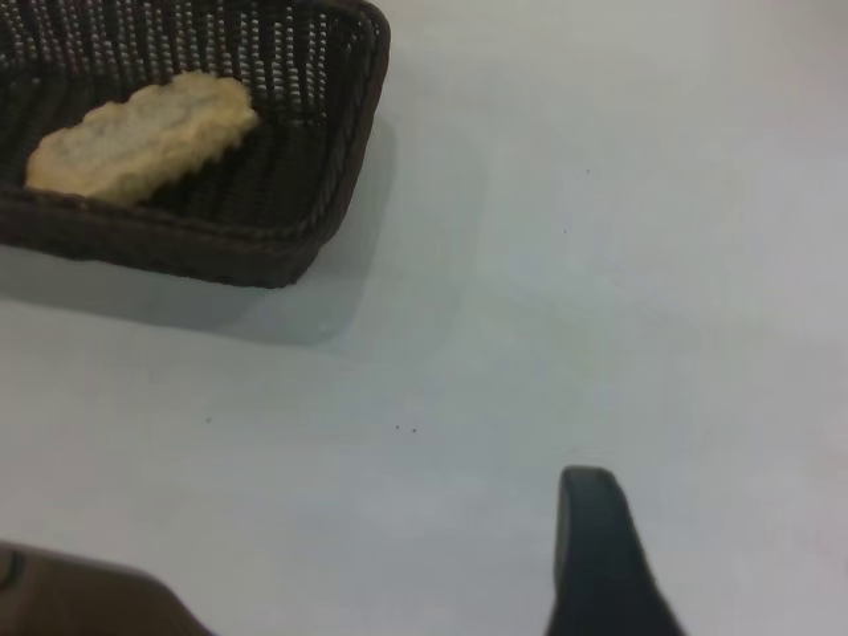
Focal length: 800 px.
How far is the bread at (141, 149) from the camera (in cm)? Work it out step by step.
Real span ≈ 6.1 cm
Opposite edges: (119, 104), (160, 186)
Span in pixels = √((160 − 119)² + (186 − 104)²) = 92 px
Depth = focal length × real span / span in pixels = 800 × 6.1 / 92 = 53.0 cm
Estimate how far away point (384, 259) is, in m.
0.522
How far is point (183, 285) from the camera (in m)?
0.507
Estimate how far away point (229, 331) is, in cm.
49.1
